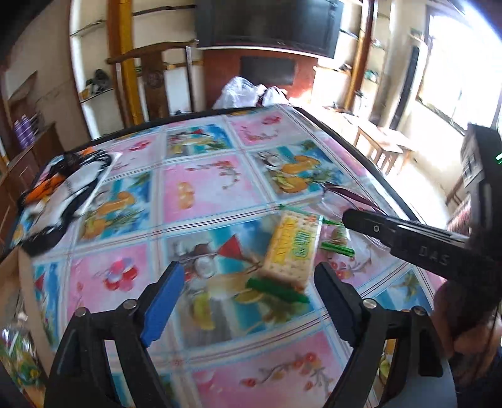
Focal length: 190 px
1. Can you see the cracker packet? Reply YES or NO.
YES
